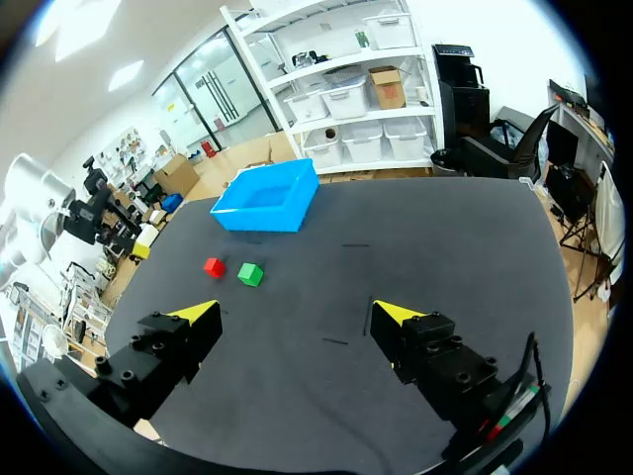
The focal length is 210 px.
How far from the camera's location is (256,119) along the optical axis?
3343mm

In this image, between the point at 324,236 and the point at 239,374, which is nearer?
the point at 239,374

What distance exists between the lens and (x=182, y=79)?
2.77 meters

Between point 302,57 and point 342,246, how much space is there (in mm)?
1390

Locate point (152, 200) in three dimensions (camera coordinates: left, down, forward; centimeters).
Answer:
(286.1, -58.1, 315.6)

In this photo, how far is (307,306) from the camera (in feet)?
0.99

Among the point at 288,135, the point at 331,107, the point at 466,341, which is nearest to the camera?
the point at 466,341

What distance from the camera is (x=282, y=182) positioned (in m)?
0.54

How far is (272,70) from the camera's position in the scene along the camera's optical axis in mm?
2508

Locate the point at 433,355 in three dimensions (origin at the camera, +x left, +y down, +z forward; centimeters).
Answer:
(-4.5, 4.4, 5.3)

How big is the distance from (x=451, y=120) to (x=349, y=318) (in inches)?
59.31

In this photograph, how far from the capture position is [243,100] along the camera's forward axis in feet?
10.11

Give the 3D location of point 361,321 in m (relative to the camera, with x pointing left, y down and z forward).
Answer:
(-0.075, 0.120, 0.254)

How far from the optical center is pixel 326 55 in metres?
1.17

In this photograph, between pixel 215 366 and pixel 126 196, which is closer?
pixel 215 366

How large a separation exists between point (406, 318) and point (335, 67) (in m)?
1.68

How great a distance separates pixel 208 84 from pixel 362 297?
425.9cm

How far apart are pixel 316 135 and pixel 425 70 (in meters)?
1.08

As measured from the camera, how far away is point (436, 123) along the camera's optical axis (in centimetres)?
105.2

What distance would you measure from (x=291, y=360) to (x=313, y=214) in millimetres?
287

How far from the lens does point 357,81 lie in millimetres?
1048

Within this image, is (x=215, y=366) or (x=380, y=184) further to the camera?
(x=380, y=184)

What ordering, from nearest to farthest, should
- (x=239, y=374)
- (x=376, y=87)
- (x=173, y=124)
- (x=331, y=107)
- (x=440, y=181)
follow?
1. (x=239, y=374)
2. (x=440, y=181)
3. (x=376, y=87)
4. (x=331, y=107)
5. (x=173, y=124)
